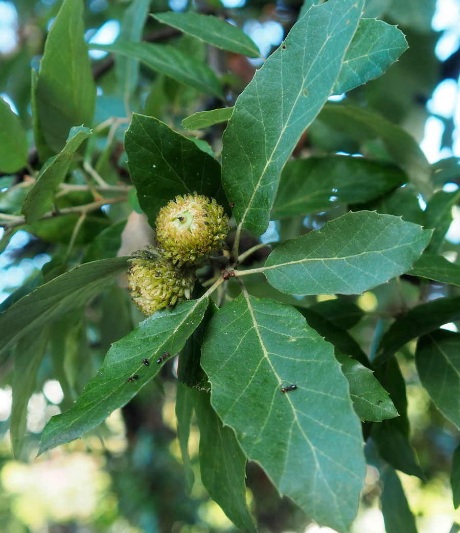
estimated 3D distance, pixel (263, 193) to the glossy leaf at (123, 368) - 5.3 cm.
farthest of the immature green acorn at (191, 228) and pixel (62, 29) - Pixel (62, 29).
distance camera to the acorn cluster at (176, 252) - 16.2 cm.
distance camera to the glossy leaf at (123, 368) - 14.9 cm.
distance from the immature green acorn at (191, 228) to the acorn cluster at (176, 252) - 0.7 cm.
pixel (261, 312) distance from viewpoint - 15.7 cm.
